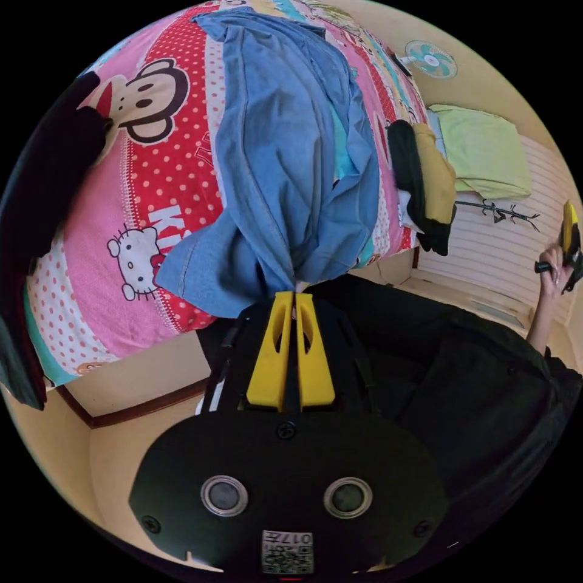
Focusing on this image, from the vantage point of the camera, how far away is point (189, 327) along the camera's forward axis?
0.246 metres

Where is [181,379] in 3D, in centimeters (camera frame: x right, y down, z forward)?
(-72.4, 53.4, 89.5)

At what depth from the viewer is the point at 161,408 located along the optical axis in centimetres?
78.2

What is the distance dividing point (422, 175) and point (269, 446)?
0.715 meters

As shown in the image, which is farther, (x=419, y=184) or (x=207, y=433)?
(x=419, y=184)

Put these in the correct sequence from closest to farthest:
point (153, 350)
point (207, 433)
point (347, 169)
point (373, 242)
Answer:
point (207, 433) → point (347, 169) → point (373, 242) → point (153, 350)

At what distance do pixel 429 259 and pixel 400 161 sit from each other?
268.6 centimetres

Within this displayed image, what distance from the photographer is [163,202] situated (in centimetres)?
16.4

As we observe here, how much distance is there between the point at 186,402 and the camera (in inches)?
33.75

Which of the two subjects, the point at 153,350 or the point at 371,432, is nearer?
the point at 371,432

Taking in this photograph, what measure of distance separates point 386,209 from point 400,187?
12.8cm

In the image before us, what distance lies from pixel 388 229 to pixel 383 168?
0.211 m

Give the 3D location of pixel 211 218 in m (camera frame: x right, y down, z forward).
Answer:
(-0.114, -0.110, 0.208)

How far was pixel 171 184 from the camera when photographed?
16.2 cm

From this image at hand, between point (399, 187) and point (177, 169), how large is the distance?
63.8 cm

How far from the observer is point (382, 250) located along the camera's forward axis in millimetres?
488

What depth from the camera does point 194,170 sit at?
175 mm

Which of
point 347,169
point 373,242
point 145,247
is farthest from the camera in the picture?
point 373,242

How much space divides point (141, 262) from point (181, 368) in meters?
0.998

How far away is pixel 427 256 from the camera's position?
2.295 metres

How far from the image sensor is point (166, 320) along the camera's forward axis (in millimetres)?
213

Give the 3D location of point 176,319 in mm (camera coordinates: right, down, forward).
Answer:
(-178, 34, 223)

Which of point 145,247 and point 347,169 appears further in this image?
point 347,169
